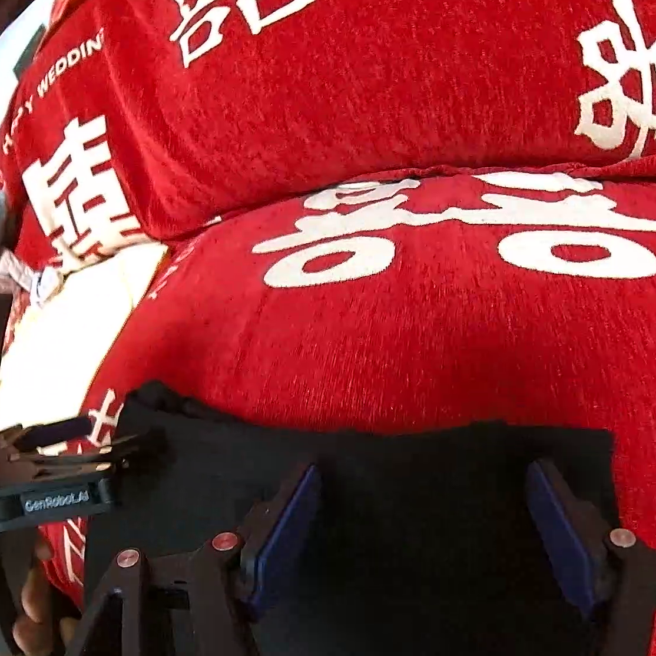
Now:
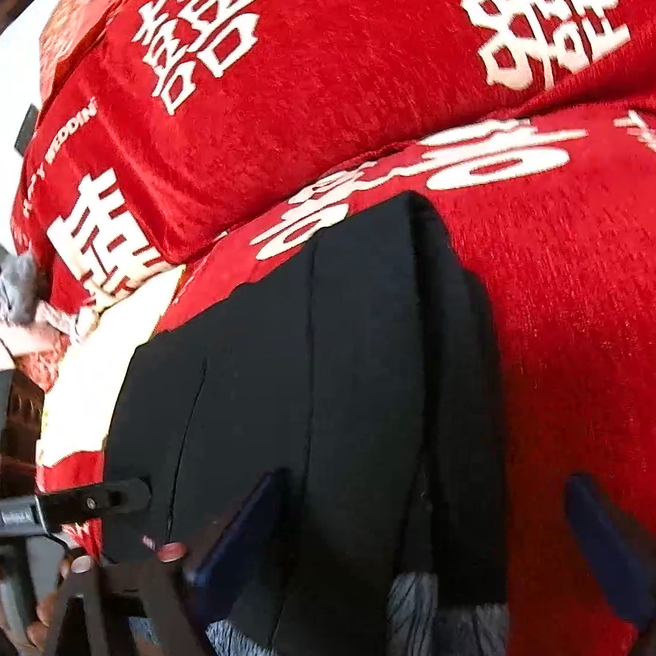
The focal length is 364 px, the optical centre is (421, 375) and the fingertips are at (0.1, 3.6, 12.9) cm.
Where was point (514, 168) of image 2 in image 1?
[603, 262]
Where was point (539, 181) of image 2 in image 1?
[632, 291]
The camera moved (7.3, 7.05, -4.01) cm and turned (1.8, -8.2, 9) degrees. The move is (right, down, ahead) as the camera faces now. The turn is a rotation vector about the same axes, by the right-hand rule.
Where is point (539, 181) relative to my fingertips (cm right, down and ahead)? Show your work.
Same point in image 1: (632, 291)
Lens distortion: too large to triangulate
Estimated depth ≈ 22.7 cm
Right of the camera ≈ 8.5 cm
Down from the camera ≈ -14.1 cm
From the fingertips = (right, down, depth) - fingertips = (8.5, -14.1, 22.7) - (0.1, 3.6, 12.9) = (8.4, -17.7, 9.8) cm
Is that point where the fingertips would close? no
